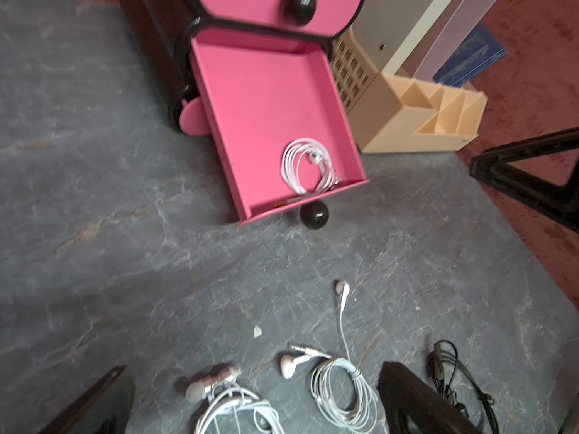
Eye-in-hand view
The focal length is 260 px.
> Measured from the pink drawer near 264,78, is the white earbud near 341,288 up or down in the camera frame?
Down.
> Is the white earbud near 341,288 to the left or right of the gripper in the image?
Right.
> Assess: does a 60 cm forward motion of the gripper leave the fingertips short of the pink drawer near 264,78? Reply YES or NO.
NO.
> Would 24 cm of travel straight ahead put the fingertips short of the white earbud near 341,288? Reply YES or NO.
NO.
